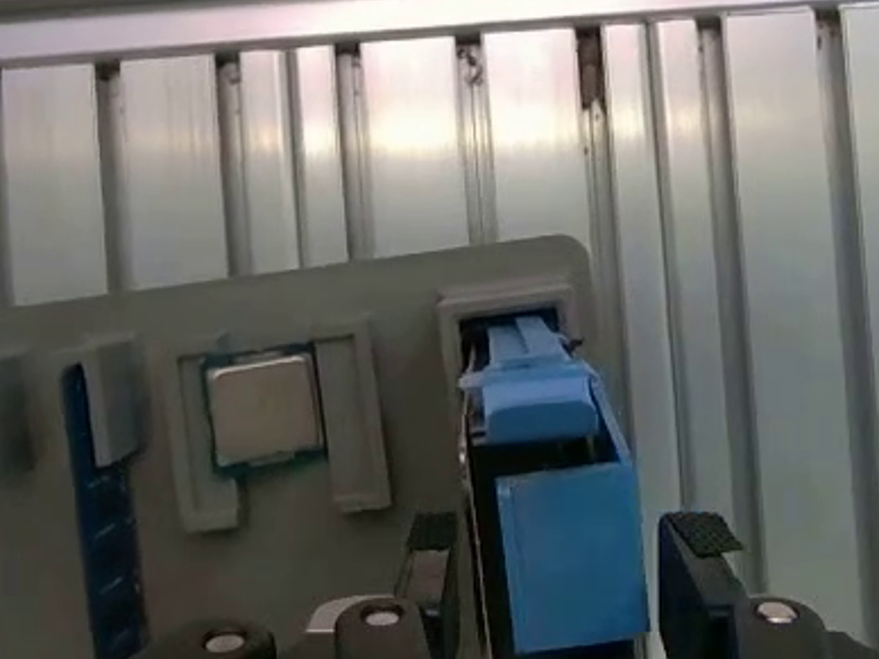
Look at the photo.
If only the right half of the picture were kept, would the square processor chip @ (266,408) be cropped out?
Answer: yes
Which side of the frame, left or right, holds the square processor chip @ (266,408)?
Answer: left
